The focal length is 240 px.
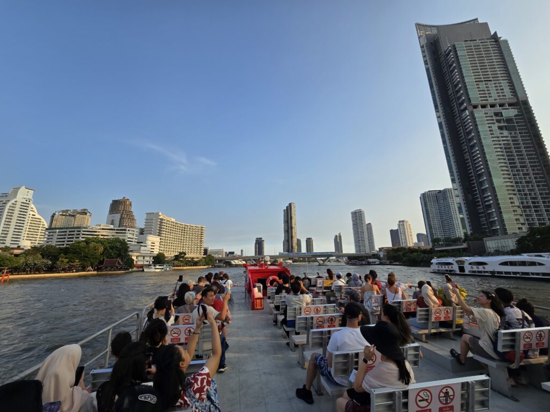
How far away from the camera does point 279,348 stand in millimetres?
6420

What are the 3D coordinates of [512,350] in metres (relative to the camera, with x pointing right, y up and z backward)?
(3.73, -2.28, -3.76)

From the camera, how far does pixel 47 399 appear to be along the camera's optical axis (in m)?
2.20

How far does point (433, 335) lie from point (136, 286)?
134 ft

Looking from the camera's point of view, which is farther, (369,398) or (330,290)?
(330,290)

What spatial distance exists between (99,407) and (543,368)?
633cm

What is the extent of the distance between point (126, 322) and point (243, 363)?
13.9 m

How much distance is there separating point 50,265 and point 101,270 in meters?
13.3

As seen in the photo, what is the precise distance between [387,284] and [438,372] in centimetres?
323

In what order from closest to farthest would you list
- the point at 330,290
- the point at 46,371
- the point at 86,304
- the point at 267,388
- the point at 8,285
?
the point at 46,371, the point at 267,388, the point at 330,290, the point at 86,304, the point at 8,285

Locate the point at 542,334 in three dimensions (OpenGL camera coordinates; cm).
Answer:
(438, -211, -393)

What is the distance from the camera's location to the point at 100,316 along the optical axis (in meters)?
17.1

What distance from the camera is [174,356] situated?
218cm

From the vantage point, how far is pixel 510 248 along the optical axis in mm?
68101

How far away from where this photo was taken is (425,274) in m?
51.7

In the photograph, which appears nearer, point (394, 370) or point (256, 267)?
point (394, 370)

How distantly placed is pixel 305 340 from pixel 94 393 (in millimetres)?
4127

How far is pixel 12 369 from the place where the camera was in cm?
896

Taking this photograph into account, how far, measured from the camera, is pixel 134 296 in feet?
86.1

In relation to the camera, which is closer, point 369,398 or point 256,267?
point 369,398

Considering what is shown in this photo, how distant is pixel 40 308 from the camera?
20264mm

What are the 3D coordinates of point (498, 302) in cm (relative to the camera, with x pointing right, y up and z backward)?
(400, -173, -428)

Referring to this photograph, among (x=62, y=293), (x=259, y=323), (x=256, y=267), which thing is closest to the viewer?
(x=259, y=323)
